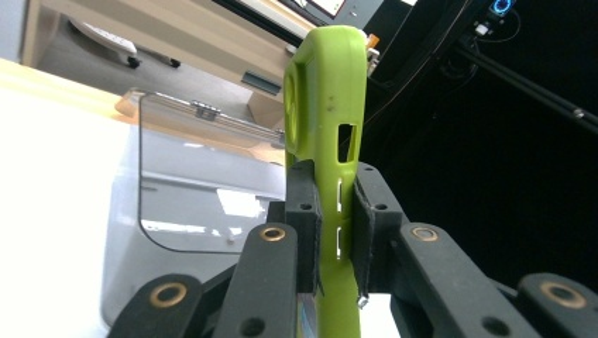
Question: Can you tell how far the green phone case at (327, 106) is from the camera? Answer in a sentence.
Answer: Relative to the camera, the green phone case at (327, 106) sits at a depth of 0.088 m.

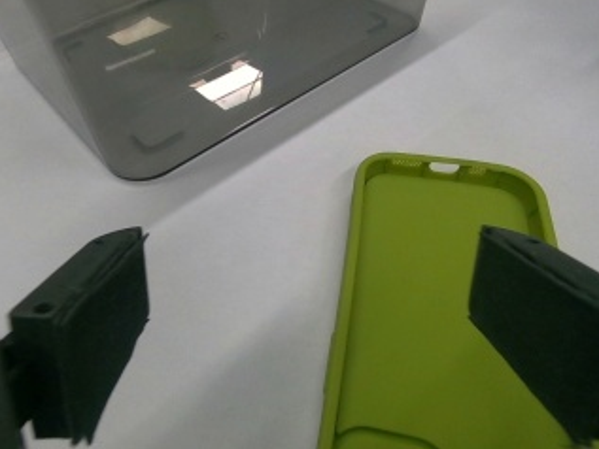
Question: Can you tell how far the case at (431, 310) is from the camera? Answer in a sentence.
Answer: Relative to the camera, the case at (431, 310) sits at a depth of 0.151 m.

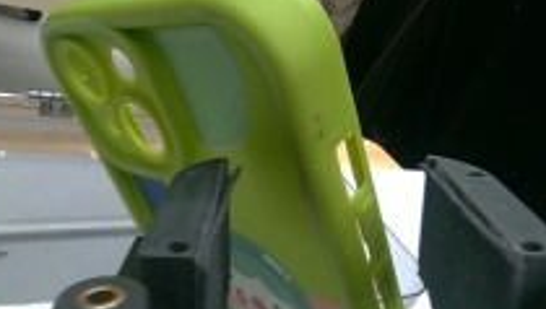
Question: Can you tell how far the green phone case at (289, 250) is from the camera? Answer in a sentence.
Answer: Relative to the camera, the green phone case at (289, 250) sits at a depth of 0.120 m.

